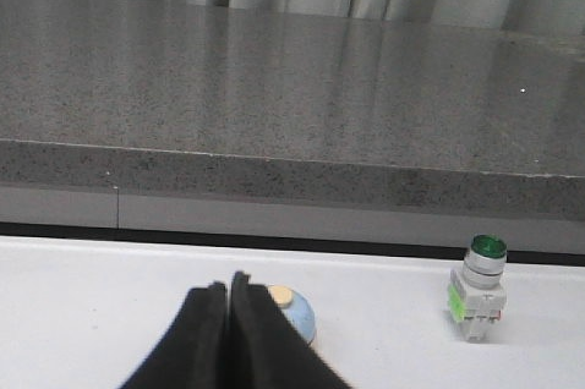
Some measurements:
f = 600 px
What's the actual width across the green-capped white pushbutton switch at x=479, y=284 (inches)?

1.6 in

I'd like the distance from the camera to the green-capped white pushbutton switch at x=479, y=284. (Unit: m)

0.449 m

